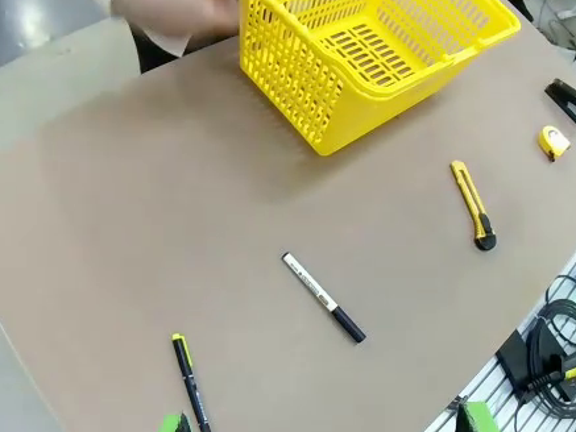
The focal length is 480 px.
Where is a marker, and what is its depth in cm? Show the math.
Location: (327, 300)
Edge pixels: (285, 254), (362, 340)
Size in pixels = √((362 − 285)² + (340 − 254)²) = 115 px
True size ≈ 13.6 cm
Depth = focal length × true size / size in pixels = 480 × 13.6 / 115 = 56.8 cm
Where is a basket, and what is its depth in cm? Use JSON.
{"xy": [353, 36], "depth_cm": 72.1}
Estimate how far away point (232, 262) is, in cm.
54.8
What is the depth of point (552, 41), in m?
2.608
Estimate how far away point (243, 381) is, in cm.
50.8
